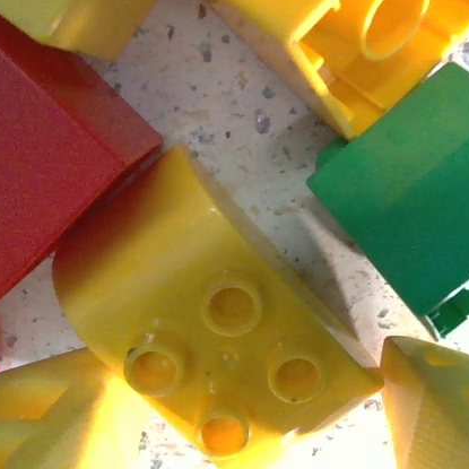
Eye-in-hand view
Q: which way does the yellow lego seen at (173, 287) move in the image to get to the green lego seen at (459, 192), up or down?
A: up
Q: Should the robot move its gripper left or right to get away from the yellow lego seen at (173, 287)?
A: right
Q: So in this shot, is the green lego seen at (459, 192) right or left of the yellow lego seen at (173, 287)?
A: right
